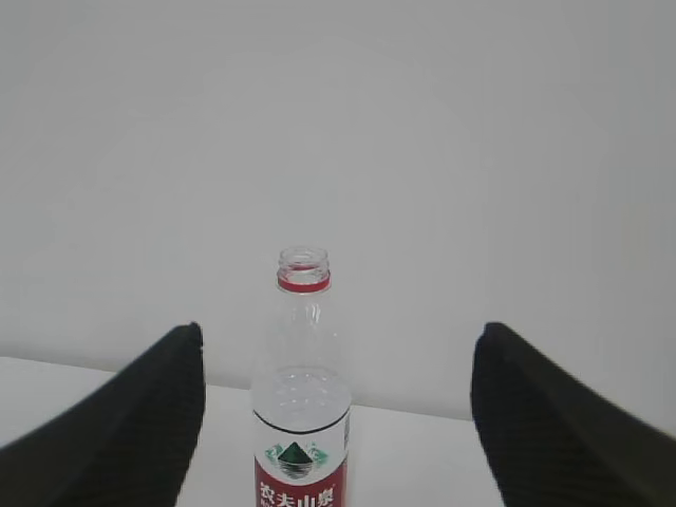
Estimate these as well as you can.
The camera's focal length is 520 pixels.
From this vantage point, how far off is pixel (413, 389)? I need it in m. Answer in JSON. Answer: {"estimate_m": 0.510}
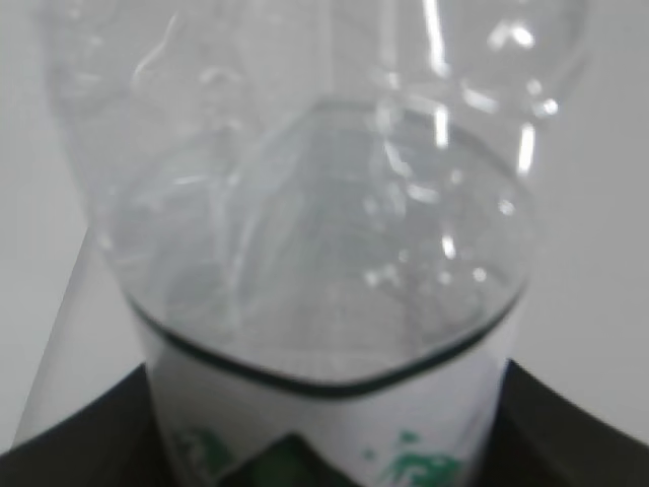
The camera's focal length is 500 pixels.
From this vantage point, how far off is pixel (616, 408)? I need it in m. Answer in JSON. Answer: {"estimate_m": 0.390}
